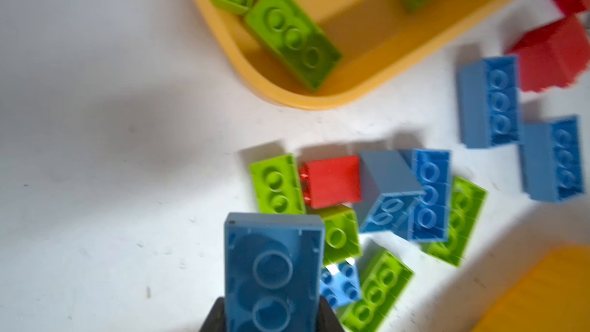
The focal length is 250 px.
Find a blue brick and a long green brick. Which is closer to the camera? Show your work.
Blue brick: at (551, 159), depth ~ 19.7 cm
Long green brick: at (279, 23), depth ~ 16.2 cm
Comparison: 16.2 < 19.7
Closer to the camera: long green brick
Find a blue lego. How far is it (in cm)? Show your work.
Pixel: (274, 245)
Endpoints: (225, 302), (318, 302)
Span in the image = 318 - 225 = 93 px
Actual span ~ 3.1 cm
Distance = focal length * actual span / span in the image = 250 * 3.1 / 93 = 8.3 cm
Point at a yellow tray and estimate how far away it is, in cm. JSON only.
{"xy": [383, 38], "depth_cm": 18.6}
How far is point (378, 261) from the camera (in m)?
0.19
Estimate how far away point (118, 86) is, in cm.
16.1
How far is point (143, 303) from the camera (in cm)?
17.2
